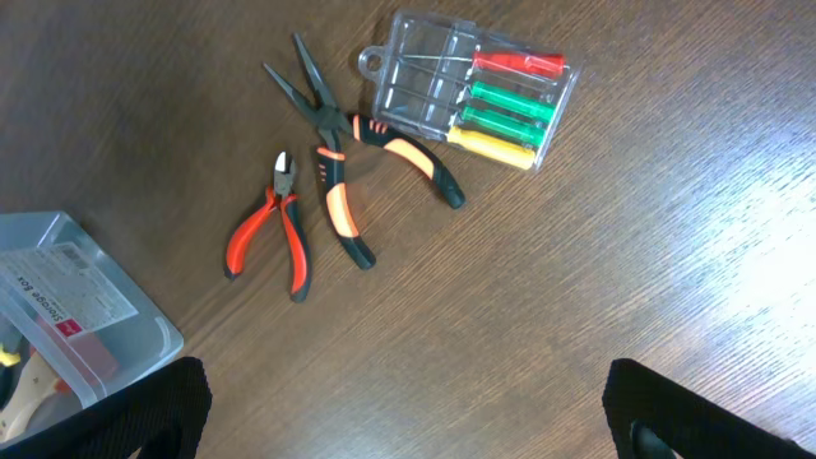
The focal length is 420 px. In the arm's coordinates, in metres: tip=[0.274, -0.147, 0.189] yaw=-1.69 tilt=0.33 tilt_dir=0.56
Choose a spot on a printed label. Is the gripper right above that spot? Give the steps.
Printed label: at (72, 295)
Where the gripper would land: (467, 231)
Offset right in the picture ≈ -0.283 m
Offset up in the picture ≈ -0.052 m
Picture right, in the arm's axes = (cos(yaw), sin(yaw)) = (cos(-1.69), sin(-1.69)) = (-0.119, -0.993)
Picture up, in the arm's axes = (-sin(yaw), cos(yaw)) = (0.993, -0.119)
Move = offset right × picture right + offset up × picture up = -0.283 × (-0.119, -0.993) + (-0.052) × (0.993, -0.119) = (-0.018, 0.287) m
Target = tip + move = (0.274, -0.147) + (-0.018, 0.287) = (0.256, 0.140) m
Length of the move = √((-0.018)² + 0.287²) = 0.288 m
Lined up (within 0.02 m)? 0.288 ≥ 0.02, so no
